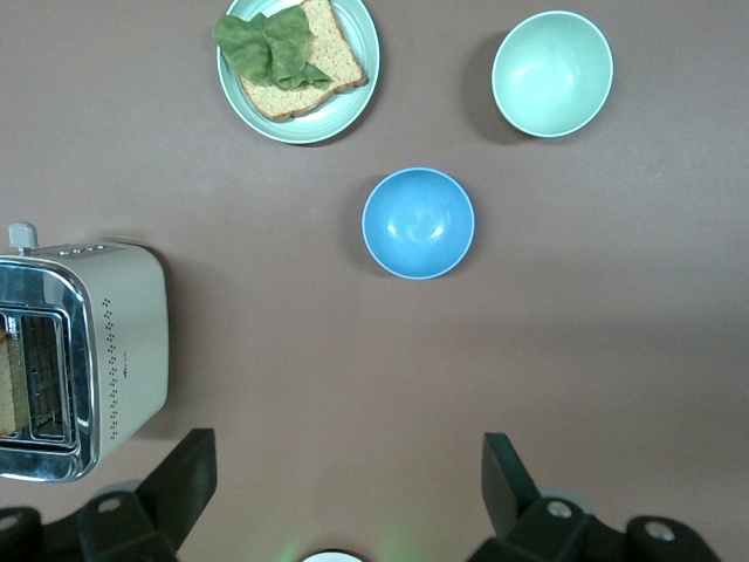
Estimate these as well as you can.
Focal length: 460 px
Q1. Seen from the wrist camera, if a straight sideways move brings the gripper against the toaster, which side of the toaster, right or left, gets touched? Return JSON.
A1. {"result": "right"}

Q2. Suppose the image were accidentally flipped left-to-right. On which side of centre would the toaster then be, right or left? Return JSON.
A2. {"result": "right"}

